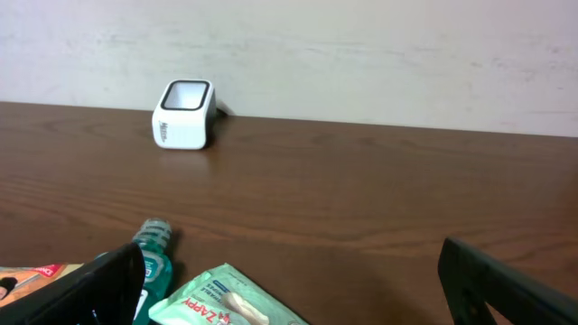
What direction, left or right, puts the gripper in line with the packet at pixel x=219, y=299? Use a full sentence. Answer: To grasp the packet at pixel x=219, y=299, the jaws have to slide left.
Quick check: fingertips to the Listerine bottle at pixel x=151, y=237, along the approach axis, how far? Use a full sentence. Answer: The axial distance from the jaws to the Listerine bottle at pixel x=151, y=237 is 15.2 cm.
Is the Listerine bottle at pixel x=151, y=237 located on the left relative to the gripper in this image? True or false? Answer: true
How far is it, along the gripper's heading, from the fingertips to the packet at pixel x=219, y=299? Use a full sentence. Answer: Projected onto the approach axis, the distance from the fingertips to the packet at pixel x=219, y=299 comes to 8.9 cm.
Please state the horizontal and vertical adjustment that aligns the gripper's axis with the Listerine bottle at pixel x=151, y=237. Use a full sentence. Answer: The sideways and vertical offset from the gripper's axis to the Listerine bottle at pixel x=151, y=237 is 13.1 cm to the left and 11.3 cm down.
